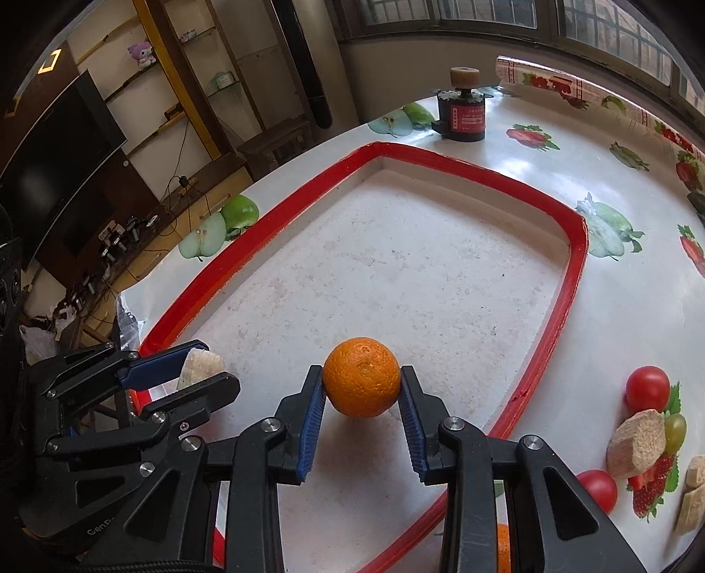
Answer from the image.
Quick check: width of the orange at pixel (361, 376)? about 3.4 cm
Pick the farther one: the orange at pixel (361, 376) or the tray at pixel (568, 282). the tray
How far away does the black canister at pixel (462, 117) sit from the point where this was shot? about 23.7 cm
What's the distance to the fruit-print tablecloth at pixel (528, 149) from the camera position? about 23.6 cm
